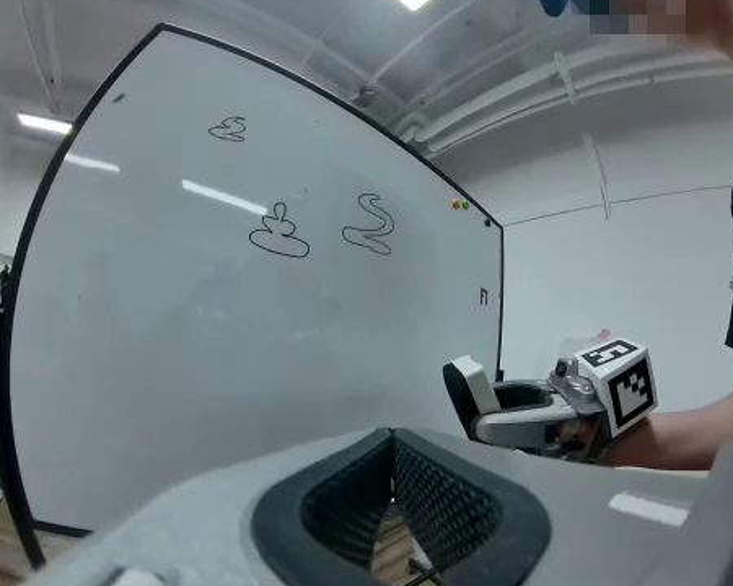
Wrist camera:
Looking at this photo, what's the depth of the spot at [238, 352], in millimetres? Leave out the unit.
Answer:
350
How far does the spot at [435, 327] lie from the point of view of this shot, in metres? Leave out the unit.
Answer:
0.616
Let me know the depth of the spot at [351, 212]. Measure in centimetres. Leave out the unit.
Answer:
50.0
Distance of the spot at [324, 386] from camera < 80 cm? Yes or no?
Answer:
yes
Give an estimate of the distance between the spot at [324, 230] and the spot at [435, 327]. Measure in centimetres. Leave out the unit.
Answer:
36.7
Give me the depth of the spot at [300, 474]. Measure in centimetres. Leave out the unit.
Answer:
6.0
